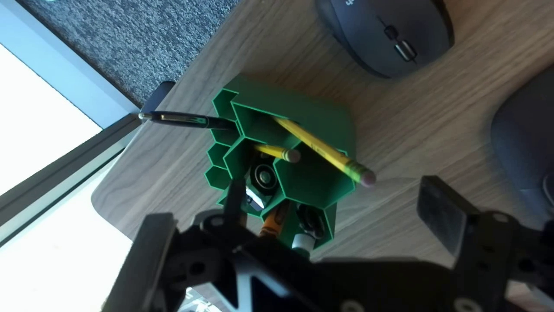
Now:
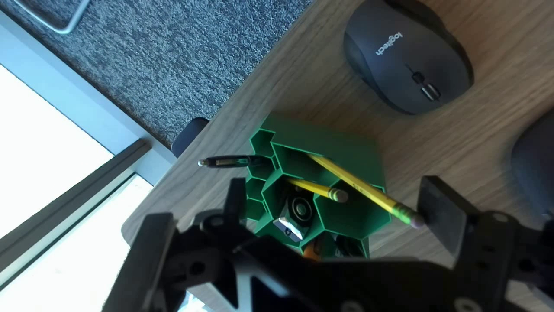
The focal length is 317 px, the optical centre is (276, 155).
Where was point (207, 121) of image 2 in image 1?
[173, 83]
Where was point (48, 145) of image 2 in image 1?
[35, 117]
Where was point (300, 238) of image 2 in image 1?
[262, 207]
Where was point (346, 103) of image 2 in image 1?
[319, 65]
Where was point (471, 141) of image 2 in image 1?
[450, 109]
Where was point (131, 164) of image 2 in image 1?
[120, 139]
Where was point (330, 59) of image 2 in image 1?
[301, 14]
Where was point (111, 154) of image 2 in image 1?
[100, 128]
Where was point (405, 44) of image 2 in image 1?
out of view
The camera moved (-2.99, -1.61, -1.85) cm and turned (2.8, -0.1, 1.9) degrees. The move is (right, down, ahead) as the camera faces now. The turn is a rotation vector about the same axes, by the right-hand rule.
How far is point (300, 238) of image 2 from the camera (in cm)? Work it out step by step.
Match in image 1: (262, 207)
Lens distortion: small
Without the rotation = (262, 207) rotated by (-2.8, 0.1, -1.9) degrees = (264, 223)
Disparity in x = 264 − 300 = -36 px
Pixels from centre = 264 − 276 = -12 px
Depth = (focal length × move right − pixels from centre × move ahead) ÷ disparity = (317 × (-2.99) − (-12) × (-1.85)) ÷ (-36) = (-947.83 − 22.2) ÷ (-36) = -970.03 ÷ (-36) = 26.9 cm
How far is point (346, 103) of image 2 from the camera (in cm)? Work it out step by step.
Match in image 1: (319, 65)
Lens distortion: small
Without the rotation = (319, 65) rotated by (-2.8, 0.1, -1.9) degrees = (316, 80)
Disparity in x = 316 − 346 = -30 px
Pixels from centre = 316 − 276 = 40 px
Depth = (focal length × move right − pixels from centre × move ahead) ÷ disparity = (317 × (-2.99) − 40 × (-1.85)) ÷ (-30) = (-947.83 − (-74)) ÷ (-30) = -873.83 ÷ (-30) = 29.1 cm
